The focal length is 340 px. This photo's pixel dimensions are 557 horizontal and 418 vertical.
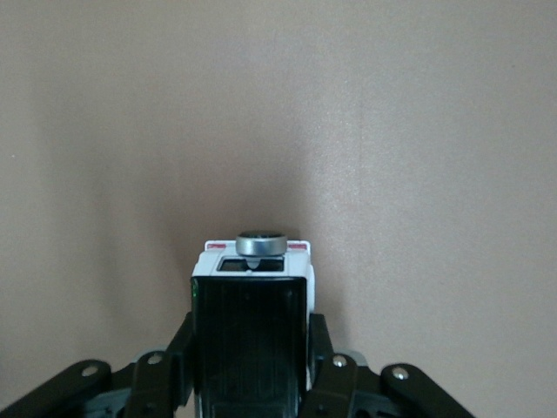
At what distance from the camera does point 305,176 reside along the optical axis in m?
0.170

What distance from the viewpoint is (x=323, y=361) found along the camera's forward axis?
0.382 ft

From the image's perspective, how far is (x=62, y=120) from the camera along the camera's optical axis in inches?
6.57

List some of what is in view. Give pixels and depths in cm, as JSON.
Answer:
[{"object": "jeep", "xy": [253, 322], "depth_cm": 12.7}]

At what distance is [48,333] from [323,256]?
0.149 m

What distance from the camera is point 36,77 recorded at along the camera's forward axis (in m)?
0.165

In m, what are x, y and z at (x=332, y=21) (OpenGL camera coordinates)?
(0.025, 0.093, -0.165)

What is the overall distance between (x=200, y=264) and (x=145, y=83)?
0.316ft

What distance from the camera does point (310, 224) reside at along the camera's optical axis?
0.562ft

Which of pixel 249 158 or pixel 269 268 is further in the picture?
pixel 249 158

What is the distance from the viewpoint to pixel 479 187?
171 mm

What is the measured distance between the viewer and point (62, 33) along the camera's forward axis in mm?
164

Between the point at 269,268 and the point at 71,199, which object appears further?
the point at 71,199

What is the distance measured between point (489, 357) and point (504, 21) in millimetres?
172

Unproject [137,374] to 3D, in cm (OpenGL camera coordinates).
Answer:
(-4.6, -5.3, -10.7)

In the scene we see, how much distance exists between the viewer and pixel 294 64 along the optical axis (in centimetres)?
16.6

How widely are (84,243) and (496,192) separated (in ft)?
0.696

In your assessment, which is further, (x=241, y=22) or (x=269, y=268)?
(x=241, y=22)
